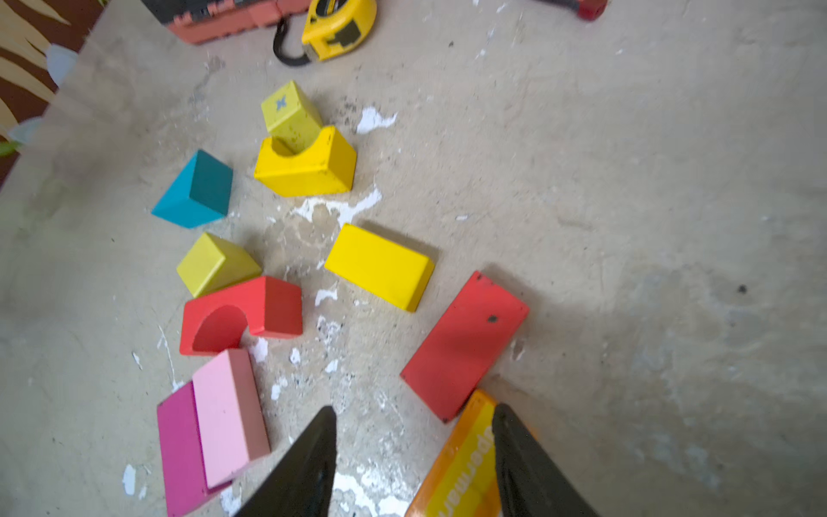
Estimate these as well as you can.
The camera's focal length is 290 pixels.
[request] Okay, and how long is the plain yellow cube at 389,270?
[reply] It's 5.9 cm long.
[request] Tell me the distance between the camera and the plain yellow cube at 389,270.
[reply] About 15.5 cm from the camera.
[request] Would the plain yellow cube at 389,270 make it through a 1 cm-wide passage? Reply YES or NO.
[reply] NO
